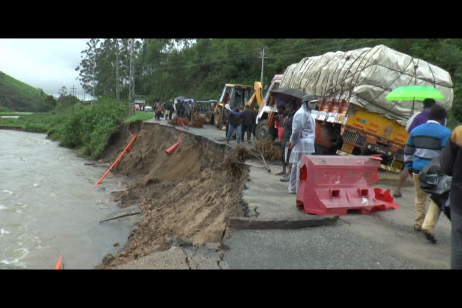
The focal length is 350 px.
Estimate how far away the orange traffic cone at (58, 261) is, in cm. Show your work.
Opposite edges: (60, 254), (58, 269)
True span ~ 31.6 cm
Apparent span = sqrt((60 - 58)**2 + (269 - 254)**2) = 15 px
Distance = focal length * true span / apparent span = 350 * 31.6 / 15 = 737.3 cm
